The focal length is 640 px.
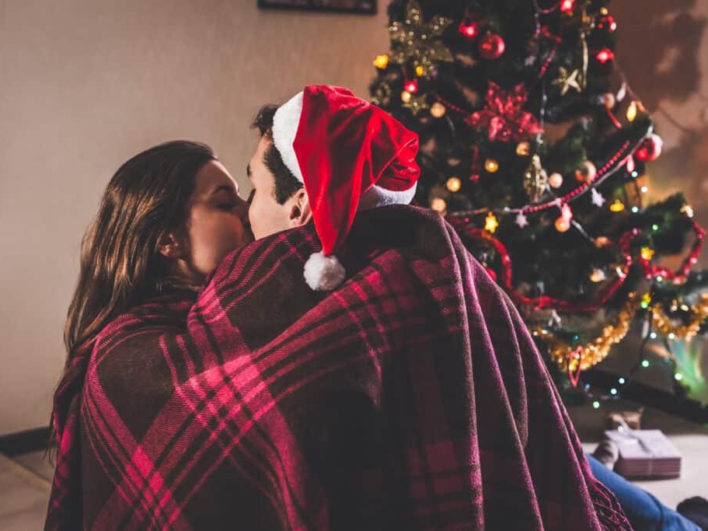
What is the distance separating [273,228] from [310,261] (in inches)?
11.2

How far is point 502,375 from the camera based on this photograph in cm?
93

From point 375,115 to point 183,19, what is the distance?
223 cm

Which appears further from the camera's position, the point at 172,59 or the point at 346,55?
the point at 346,55

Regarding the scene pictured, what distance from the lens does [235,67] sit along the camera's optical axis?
10.00 feet

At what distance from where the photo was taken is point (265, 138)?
1.18 meters

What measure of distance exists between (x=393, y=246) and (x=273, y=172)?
0.31 m

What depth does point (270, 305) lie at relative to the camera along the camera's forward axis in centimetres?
90

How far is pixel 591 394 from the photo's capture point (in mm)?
2903

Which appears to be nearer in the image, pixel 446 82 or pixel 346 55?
pixel 446 82

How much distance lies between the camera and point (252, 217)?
118 cm

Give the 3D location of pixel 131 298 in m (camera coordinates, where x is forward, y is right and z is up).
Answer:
(1.26, -0.45, -0.07)

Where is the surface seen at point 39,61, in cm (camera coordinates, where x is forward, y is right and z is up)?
(255, -128, 83)

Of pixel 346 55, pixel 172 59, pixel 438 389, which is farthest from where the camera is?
pixel 346 55

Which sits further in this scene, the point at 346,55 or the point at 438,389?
the point at 346,55

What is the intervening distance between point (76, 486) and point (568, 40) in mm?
2384

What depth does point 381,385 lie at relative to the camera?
83 centimetres

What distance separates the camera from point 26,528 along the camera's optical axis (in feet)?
6.68

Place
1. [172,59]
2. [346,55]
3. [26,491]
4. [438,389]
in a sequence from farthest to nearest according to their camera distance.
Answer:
[346,55]
[172,59]
[26,491]
[438,389]

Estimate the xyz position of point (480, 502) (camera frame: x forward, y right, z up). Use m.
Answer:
(0.83, 0.16, -0.31)

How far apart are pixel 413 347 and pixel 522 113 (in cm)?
192

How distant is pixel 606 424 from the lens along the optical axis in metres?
2.80

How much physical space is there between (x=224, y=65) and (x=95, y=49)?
1.93ft
